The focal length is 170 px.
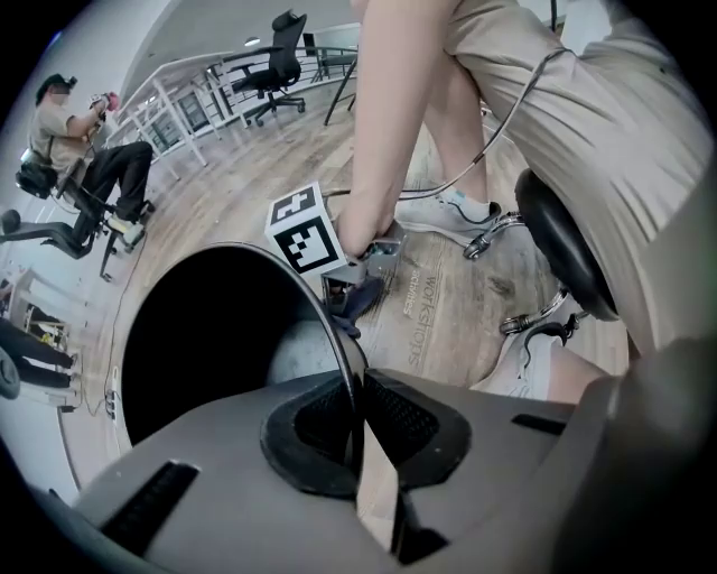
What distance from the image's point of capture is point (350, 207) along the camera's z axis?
18.3 cm

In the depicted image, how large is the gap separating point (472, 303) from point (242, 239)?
638 mm

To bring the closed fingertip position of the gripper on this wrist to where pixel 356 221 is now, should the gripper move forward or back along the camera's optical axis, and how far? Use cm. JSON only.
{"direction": "forward", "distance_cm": 7.6}

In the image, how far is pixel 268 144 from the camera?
770 millimetres

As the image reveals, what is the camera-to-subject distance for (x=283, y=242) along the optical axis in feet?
0.520

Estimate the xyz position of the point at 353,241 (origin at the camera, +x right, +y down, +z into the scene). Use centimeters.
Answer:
(-0.8, -5.3, 19.7)

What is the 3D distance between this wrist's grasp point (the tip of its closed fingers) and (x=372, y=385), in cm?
1.9

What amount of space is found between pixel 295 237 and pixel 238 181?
80.6 centimetres

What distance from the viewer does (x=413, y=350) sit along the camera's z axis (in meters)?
0.300

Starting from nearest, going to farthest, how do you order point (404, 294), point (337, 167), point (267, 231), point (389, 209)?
point (267, 231) → point (389, 209) → point (404, 294) → point (337, 167)

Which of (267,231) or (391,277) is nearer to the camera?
(267,231)

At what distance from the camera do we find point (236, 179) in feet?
2.019

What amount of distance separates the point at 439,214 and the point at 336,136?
0.768 m

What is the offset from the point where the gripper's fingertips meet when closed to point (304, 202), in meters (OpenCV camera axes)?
(-0.065, -0.139, 0.048)

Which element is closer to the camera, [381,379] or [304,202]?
[381,379]

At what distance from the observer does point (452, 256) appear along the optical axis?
37.8cm

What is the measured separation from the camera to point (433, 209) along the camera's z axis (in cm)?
35.0

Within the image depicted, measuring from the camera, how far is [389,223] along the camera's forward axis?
0.212 m

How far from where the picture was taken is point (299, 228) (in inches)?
5.99

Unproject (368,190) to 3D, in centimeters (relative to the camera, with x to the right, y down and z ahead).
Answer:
(0.9, -10.5, 17.0)

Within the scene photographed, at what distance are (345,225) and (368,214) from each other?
0.029 meters

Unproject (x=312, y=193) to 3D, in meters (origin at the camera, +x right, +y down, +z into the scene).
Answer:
(-0.052, -0.100, 0.165)

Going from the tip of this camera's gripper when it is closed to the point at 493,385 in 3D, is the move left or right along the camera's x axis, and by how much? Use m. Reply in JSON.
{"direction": "right", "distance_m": 0.208}

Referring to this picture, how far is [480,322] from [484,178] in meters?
0.301

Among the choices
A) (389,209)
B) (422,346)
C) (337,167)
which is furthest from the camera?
(337,167)

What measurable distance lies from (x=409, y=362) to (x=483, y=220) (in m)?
0.341

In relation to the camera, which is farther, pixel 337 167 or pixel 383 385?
pixel 337 167
